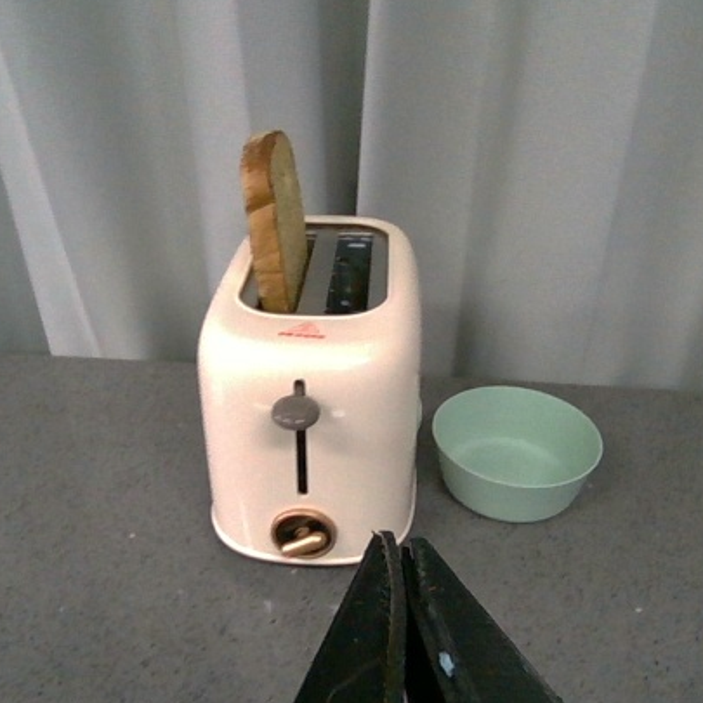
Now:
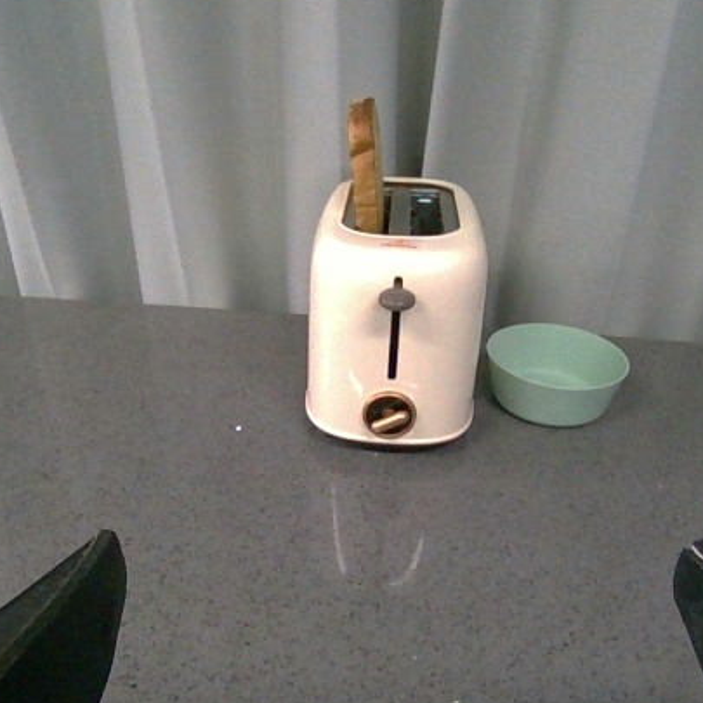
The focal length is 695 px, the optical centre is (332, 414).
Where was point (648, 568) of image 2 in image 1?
out of view
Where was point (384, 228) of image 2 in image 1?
[296, 295]
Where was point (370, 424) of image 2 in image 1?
[281, 546]
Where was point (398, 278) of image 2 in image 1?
[299, 382]
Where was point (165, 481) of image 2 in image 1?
[31, 621]
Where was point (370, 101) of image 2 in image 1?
[272, 137]
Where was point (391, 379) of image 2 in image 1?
[302, 494]
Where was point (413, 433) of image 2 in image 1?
[335, 552]
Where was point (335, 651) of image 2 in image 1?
out of view
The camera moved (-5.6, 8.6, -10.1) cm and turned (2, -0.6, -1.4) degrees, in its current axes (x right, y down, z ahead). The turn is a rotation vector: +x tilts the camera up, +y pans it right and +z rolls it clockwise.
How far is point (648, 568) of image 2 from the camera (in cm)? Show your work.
Match in image 1: out of view, so can't triangulate
Estimated depth ≈ 44.4 cm
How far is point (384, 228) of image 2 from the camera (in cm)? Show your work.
Match in image 1: (296, 295)
Lens distortion: small
Without the rotation = (296, 295) rotated by (-2, 0.6, 1.4) degrees = (306, 319)
Shift in y = 319 − 228 = 91 px
Pixels from centre = 319 − 414 = -95 px
Depth = (focal length × move down − pixels from centre × move ahead) ÷ shift = (695 × 8.6 − (-95) × (-10.1)) ÷ 91 = (5977 − 959.5) ÷ 91 = 5017.5 ÷ 91 = 55.1 cm
